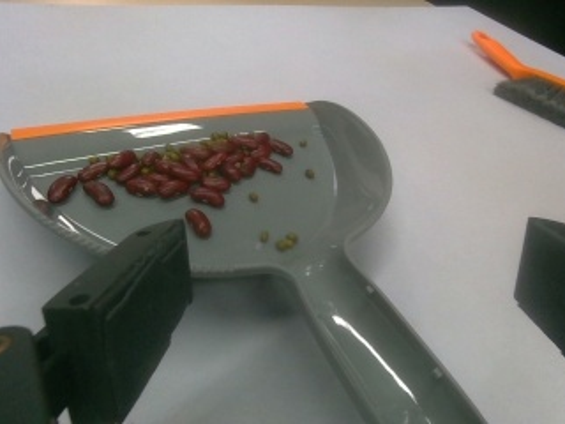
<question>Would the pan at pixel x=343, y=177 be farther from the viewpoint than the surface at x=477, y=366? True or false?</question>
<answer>True</answer>
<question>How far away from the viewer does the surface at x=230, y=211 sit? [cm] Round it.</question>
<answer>20 cm</answer>
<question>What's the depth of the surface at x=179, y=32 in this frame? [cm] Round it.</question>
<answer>34 cm</answer>
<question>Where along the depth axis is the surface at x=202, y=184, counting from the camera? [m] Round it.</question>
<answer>0.20 m</answer>
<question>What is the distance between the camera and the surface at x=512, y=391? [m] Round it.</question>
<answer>0.15 m</answer>
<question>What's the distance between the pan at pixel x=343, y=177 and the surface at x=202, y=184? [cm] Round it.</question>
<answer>8 cm</answer>
